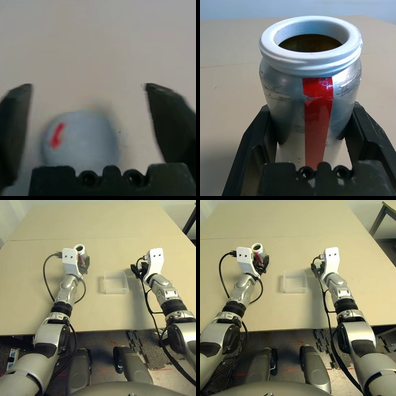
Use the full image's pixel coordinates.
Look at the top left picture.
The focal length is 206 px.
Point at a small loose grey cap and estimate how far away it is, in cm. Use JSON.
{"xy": [81, 138], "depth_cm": 15.1}
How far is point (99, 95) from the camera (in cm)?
18.0
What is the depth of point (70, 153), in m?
0.144
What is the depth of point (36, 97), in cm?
18.0
